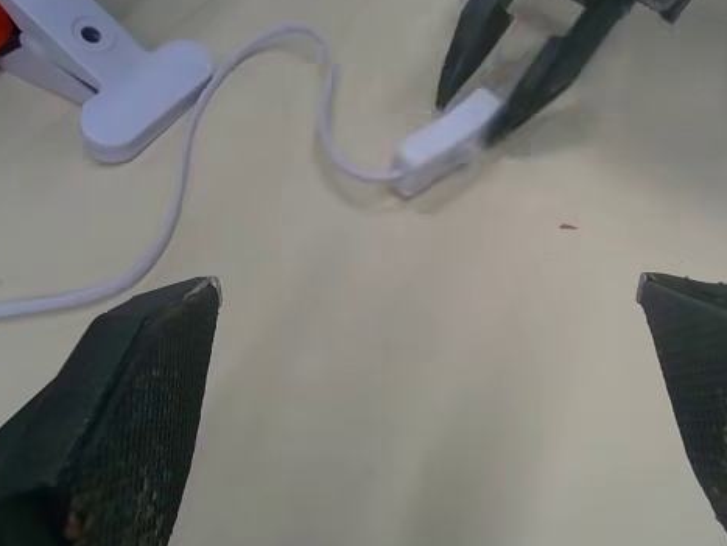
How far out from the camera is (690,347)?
0.280 feet

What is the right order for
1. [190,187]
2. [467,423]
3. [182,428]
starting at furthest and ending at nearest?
1. [190,187]
2. [467,423]
3. [182,428]

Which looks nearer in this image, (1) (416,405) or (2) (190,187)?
(1) (416,405)

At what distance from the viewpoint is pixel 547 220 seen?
0.253 meters

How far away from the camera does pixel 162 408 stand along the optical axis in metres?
0.078

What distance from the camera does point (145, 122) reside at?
27.5 centimetres

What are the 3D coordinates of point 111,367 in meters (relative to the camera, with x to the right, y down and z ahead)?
(-0.028, 0.010, 0.069)

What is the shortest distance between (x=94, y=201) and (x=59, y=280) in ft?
0.135

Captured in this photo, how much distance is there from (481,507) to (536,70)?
167 millimetres

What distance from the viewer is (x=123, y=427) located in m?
0.067

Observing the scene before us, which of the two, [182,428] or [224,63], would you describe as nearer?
[182,428]

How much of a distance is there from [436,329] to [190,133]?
0.149 meters

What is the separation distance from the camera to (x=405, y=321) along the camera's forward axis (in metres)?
0.228

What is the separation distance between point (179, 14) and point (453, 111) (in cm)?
17.3

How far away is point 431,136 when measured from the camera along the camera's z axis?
0.251 m

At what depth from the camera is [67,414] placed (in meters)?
0.064

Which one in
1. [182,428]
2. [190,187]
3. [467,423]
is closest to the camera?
[182,428]

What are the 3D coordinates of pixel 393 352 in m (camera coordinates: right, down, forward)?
(0.011, 0.028, 0.220)

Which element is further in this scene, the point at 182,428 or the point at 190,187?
the point at 190,187

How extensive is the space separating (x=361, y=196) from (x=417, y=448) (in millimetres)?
110

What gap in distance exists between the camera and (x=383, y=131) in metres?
0.280

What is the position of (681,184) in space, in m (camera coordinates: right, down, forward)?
(0.139, -0.039, 0.261)

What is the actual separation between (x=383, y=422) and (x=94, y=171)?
17.4 centimetres
